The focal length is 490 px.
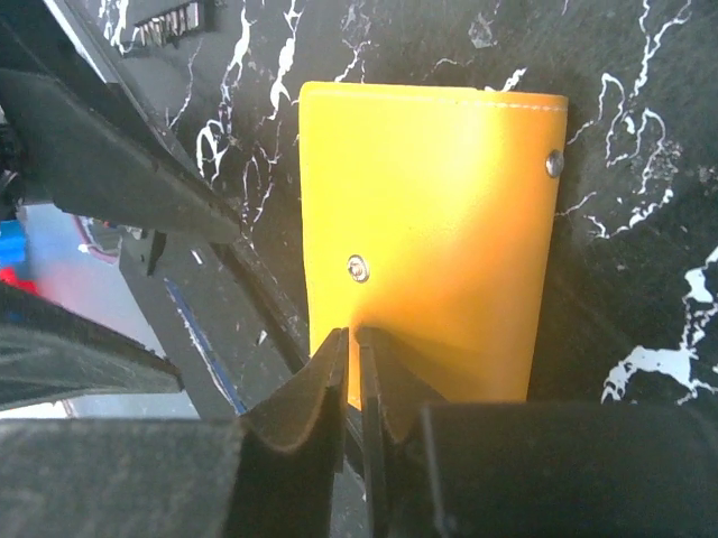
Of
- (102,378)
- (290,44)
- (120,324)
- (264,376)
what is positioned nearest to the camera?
(102,378)

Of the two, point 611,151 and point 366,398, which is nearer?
point 366,398

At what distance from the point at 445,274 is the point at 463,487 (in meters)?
0.101

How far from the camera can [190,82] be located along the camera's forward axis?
26.0cm

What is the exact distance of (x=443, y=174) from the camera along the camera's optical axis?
0.395 ft

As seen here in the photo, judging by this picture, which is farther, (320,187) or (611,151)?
(320,187)

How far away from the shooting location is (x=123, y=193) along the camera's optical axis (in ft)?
0.589

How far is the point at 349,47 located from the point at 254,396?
0.196 meters

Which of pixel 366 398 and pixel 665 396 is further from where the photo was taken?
pixel 665 396

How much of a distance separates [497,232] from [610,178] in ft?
0.100

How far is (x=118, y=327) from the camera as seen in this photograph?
43.4 centimetres

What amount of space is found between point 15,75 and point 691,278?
0.640 feet

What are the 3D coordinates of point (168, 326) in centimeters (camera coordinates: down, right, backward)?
(4.1, -13.6, -34.6)

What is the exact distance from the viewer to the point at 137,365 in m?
0.136

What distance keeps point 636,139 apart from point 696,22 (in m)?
0.025

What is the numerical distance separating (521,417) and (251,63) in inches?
8.56

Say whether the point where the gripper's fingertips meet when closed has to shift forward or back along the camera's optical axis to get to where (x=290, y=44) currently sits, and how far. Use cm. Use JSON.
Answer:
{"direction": "forward", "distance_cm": 4.7}

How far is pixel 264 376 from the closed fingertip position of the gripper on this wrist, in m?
0.136

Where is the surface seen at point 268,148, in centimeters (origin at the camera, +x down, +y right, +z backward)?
(-5.4, -4.1, -21.9)

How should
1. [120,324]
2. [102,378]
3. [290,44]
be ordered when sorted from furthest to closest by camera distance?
[120,324] > [290,44] > [102,378]

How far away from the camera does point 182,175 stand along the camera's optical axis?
0.573ft

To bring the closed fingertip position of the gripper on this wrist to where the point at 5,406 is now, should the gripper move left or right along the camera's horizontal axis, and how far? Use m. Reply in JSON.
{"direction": "left", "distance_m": 0.103}

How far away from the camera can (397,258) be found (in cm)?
13.6

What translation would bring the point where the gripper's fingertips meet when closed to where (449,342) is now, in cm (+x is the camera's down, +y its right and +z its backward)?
(0.0, 2.6, 1.4)

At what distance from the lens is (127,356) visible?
0.442 ft

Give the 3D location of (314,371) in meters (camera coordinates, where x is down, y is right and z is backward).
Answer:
(0.022, -0.009, -0.103)

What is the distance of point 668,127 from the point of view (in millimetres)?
108
